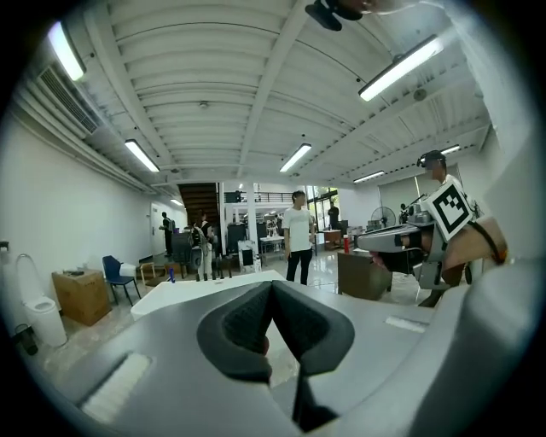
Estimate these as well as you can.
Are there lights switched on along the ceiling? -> Yes, several long ceiling lights are on.
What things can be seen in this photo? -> A black-fingered gripper, several people, a blue chair, a cardboard box, a fan, ceiling lights and a black-and-white square marker are in view.
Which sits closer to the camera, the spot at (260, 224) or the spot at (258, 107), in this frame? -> the spot at (258, 107)
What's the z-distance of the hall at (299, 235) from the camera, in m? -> 1.81 m
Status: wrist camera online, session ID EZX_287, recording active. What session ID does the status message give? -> The session ID is EZX_287.
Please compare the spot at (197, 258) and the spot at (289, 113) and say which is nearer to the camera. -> the spot at (289, 113)
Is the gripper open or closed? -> Mostly closed, tips apart
